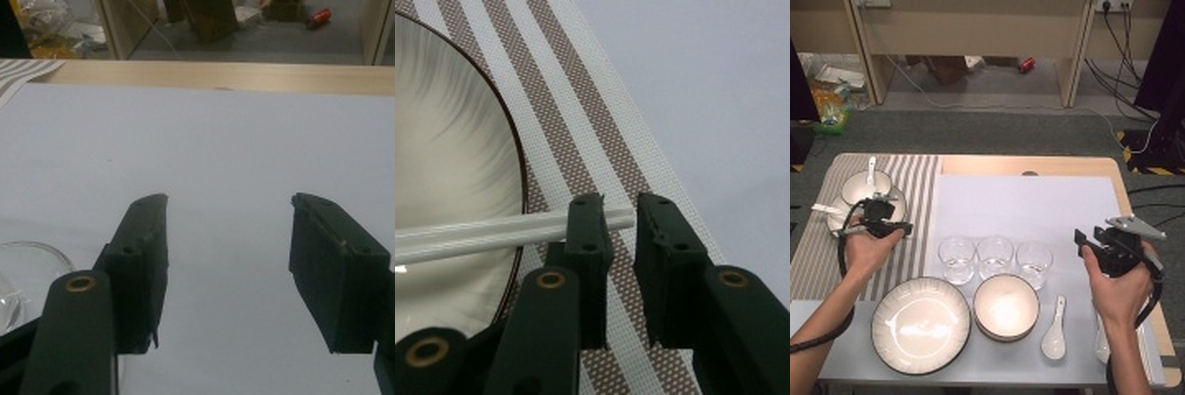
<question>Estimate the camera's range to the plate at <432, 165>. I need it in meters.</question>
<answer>0.146 meters</answer>
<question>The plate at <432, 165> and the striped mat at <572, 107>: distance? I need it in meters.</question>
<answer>0.069 meters</answer>
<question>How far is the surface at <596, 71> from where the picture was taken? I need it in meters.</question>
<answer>0.183 meters</answer>
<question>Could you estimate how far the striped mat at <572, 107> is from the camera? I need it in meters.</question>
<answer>0.172 meters</answer>
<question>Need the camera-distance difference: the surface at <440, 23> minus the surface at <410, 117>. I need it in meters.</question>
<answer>0.032 meters</answer>
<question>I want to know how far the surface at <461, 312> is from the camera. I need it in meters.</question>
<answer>0.101 meters</answer>
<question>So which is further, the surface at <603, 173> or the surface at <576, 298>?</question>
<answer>the surface at <603, 173></answer>
